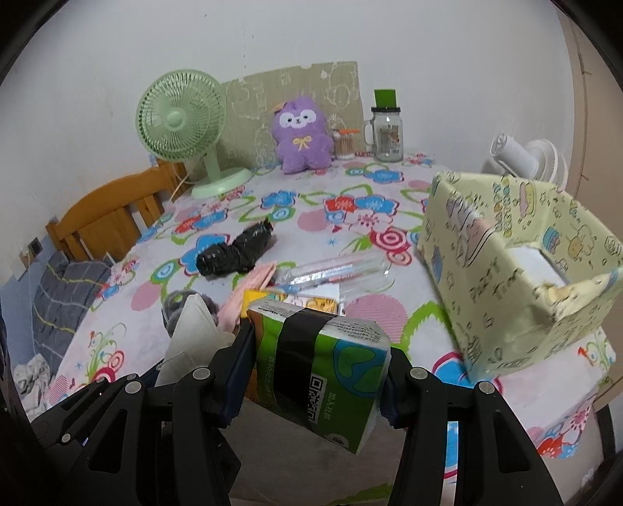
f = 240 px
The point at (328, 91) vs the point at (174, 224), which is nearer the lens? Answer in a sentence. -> Comparing the point at (328, 91) with the point at (174, 224), the nearer to the camera is the point at (174, 224).
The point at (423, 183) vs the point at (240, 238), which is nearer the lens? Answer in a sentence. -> Comparing the point at (423, 183) with the point at (240, 238), the nearer to the camera is the point at (240, 238).
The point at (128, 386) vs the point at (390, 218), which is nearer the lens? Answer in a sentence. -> Comparing the point at (128, 386) with the point at (390, 218), the nearer to the camera is the point at (128, 386).
